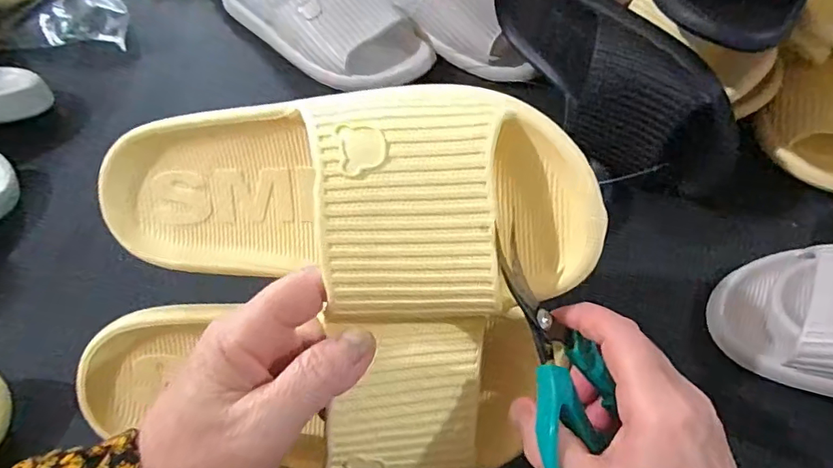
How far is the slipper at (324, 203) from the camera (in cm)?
24.2
